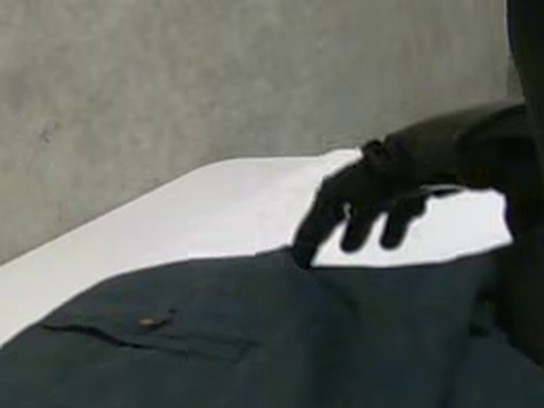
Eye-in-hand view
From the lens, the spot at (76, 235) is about 84.4 cm away.
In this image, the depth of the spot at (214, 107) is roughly 104.5 cm.
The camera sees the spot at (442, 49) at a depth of 151.7 cm.
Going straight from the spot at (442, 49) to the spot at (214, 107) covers 62.2 cm.
